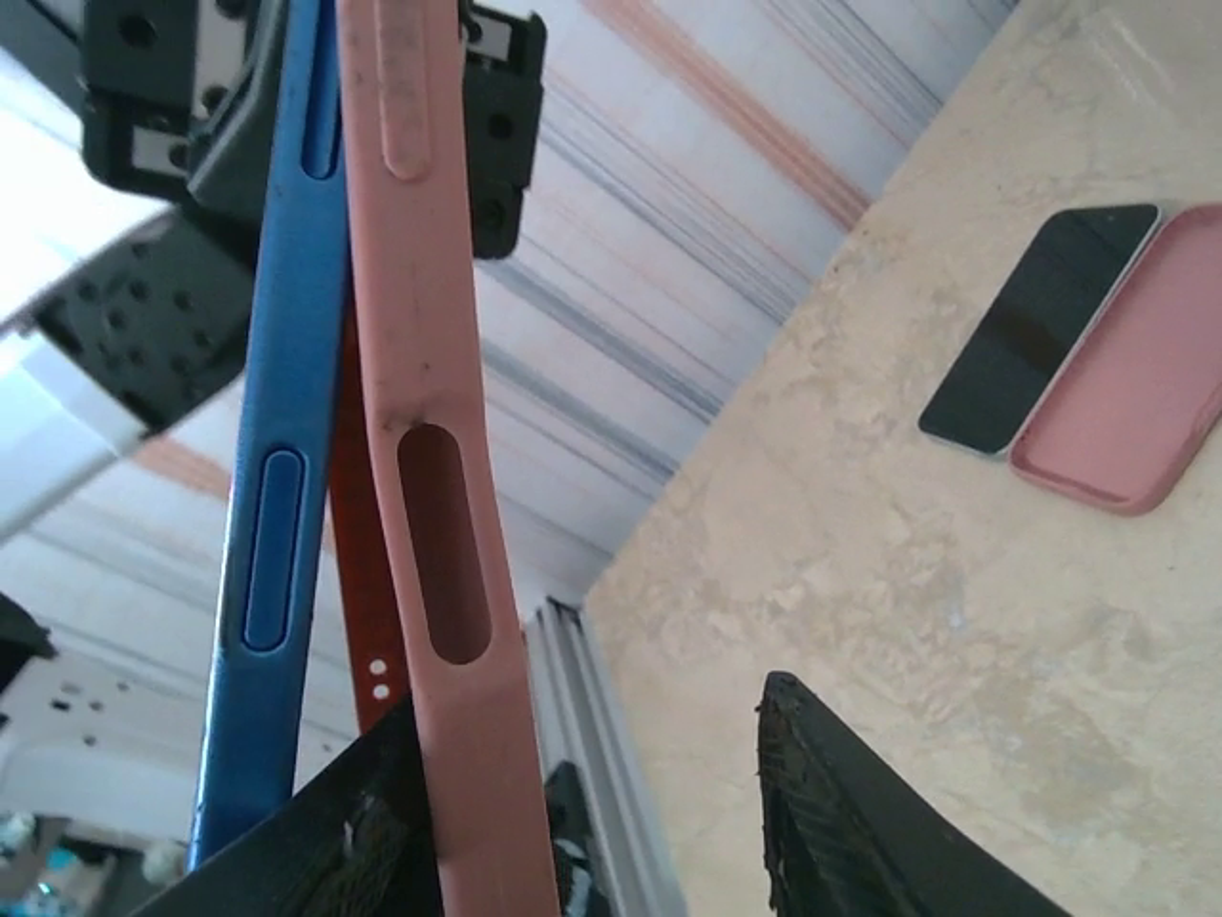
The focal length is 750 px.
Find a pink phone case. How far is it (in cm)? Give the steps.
Position in the image: (417, 306)
Opposite edges: (372, 467), (488, 453)
Span in pixels = √((488 − 372)² + (467 − 453)²) = 117 px
Real span ≈ 1.1 cm
Distance from the camera = focal length × real span / span in pixels = 750 × 1.1 / 117 = 7.1 cm
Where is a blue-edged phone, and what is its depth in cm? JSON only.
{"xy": [287, 440], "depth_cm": 8.5}
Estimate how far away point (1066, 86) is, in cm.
48.9
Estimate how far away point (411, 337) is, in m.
0.071
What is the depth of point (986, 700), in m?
0.322
